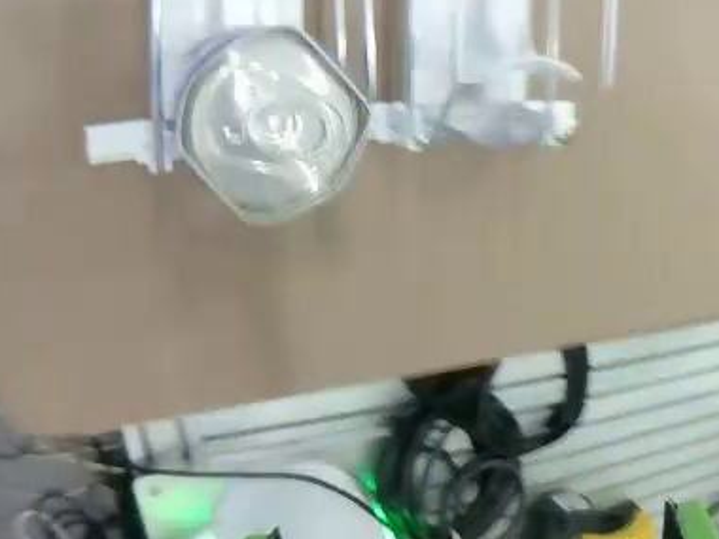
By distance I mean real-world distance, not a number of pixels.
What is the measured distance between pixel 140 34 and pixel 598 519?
61.5cm

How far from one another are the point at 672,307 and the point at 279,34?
0.353 m

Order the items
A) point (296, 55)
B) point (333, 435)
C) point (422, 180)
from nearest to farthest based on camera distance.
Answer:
point (296, 55)
point (422, 180)
point (333, 435)

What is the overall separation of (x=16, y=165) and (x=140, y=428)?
0.265m

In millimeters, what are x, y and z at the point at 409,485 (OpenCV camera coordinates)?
(38, 175, 535)

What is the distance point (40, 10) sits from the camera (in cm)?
27.5

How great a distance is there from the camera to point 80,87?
0.291m

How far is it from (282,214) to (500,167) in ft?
0.657

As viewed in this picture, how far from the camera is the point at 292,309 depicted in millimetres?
356

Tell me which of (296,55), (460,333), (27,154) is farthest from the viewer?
(460,333)

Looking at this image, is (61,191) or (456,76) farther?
(456,76)

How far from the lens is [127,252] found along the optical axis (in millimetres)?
322

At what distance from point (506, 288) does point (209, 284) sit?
16.7cm

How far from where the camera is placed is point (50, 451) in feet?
4.221

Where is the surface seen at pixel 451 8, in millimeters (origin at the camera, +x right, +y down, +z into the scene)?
(42, -130, 320)

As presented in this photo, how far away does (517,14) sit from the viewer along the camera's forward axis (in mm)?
330

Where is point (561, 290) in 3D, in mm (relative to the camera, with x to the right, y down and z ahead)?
(121, 11, 399)

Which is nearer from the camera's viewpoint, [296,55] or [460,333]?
[296,55]

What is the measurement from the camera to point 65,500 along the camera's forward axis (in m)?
1.330

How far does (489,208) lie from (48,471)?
49.77 inches

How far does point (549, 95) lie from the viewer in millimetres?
355

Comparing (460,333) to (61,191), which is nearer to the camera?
(61,191)

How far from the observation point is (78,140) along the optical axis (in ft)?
0.980
